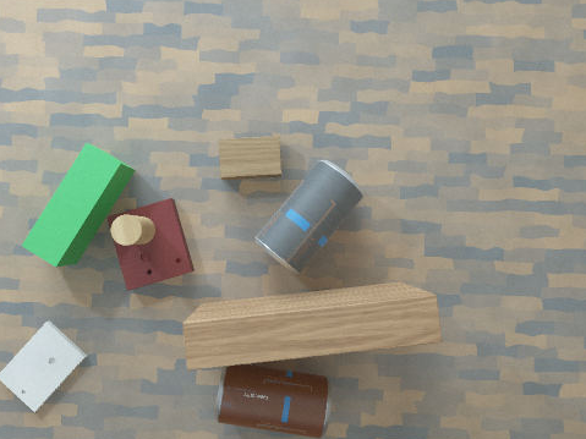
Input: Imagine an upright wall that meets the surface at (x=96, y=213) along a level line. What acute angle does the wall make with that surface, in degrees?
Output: 1°
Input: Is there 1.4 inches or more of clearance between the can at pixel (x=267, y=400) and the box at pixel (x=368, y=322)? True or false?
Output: False
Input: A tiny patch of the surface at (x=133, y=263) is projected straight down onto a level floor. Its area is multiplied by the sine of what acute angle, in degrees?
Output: 89°
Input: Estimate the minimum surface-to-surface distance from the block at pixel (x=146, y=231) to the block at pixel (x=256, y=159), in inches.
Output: 2.5 inches
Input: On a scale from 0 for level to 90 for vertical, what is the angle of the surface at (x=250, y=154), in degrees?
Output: 0°
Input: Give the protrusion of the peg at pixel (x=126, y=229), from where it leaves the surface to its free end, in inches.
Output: 2.5 inches
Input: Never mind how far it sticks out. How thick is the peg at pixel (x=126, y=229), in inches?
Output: 1.3 inches
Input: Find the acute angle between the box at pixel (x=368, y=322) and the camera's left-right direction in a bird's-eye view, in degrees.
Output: 6°
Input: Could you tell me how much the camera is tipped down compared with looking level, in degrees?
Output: 87°
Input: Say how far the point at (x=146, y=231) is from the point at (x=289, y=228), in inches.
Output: 6.1 inches
